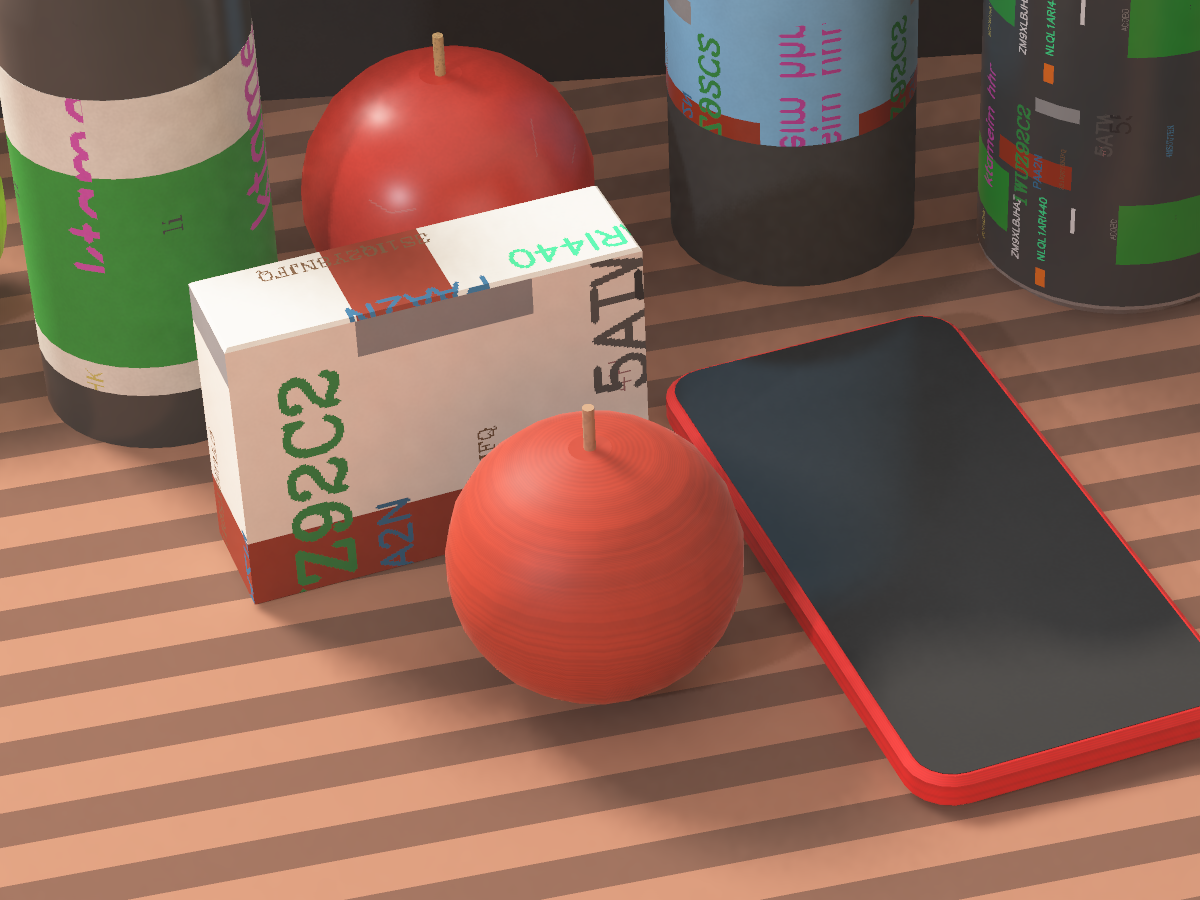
I want to know how far the phone at (944, 560) is from the box at (405, 378). [centimetres] A rough figure will do.
approximately 12 centimeters
Taking 100 centimeters as the threshold, is the phone at (944, 560) beyond it from the camera? Return a boolean.
false
How far is the box at (405, 378) from where the picture was taken (centimetres)? A rough figure will do.
approximately 79 centimeters
From point (659, 778), how far is point (554, 503) (centimetres)? A rough figure will do.
approximately 6 centimeters
Is point (283, 39) located more distant from the camera compared to point (305, 418)? Return a boolean.
true
What's the depth of point (554, 503) in this frame (centimetres)? A rough figure will do.
approximately 75 centimeters
